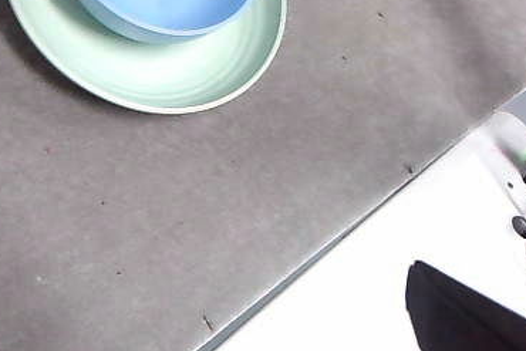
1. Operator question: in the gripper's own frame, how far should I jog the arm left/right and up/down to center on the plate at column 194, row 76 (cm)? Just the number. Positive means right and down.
(1.5, 5.5)
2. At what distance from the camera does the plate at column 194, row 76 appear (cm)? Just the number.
45.7
